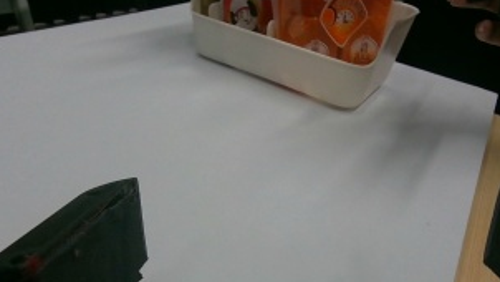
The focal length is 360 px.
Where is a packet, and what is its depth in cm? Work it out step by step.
Position in the image: (331, 15)
Edge pixels: (277, 24), (384, 24)
Size in the image = 384 - 277 = 107 px
True size ≈ 10.6 cm
Distance from the camera = focal length * true size / size in the image = 360 * 10.6 / 107 = 35.7 cm
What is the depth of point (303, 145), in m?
0.316
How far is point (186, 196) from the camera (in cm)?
24.4
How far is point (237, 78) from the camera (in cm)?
40.2
